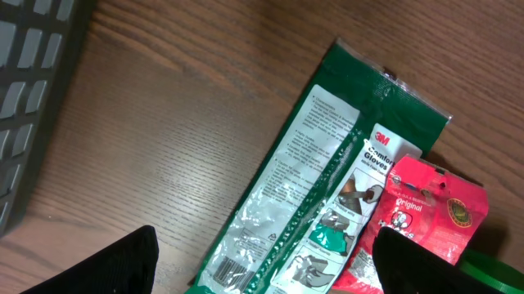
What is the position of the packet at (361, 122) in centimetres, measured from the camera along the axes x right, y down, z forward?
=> (9.2, -2.4, 25.1)
